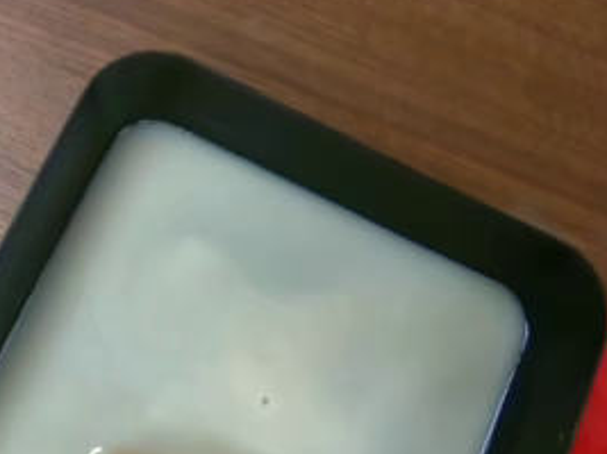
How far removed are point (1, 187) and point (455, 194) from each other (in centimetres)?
15.9

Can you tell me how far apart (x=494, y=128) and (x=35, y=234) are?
18.4 cm

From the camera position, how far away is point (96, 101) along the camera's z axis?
0.786ft

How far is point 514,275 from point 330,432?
0.09 metres

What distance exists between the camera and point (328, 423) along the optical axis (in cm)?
25.8

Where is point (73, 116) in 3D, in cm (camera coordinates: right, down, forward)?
(-7.3, -3.5, 23.0)

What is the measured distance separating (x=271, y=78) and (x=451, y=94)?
73mm

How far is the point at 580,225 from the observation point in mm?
304

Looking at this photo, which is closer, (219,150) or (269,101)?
(269,101)

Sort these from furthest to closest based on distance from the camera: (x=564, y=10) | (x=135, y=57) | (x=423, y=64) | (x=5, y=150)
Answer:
(x=564, y=10) > (x=423, y=64) > (x=5, y=150) > (x=135, y=57)

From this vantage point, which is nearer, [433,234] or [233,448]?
[233,448]

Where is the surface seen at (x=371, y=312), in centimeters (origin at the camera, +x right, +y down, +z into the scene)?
(2.4, 3.1, 27.3)

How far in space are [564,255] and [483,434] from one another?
7.1 centimetres

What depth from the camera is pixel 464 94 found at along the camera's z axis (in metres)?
0.31

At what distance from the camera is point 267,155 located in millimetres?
270

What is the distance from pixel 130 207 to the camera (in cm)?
26.4

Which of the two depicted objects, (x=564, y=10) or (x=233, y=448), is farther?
(x=564, y=10)

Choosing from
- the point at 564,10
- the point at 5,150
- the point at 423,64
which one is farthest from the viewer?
the point at 564,10

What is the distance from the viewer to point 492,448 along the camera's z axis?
0.869 ft

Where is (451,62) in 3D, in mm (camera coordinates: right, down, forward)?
(59, -67, 312)

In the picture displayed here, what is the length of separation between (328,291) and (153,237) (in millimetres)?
67

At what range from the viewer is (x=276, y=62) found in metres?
0.29

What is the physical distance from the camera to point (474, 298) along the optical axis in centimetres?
28.2
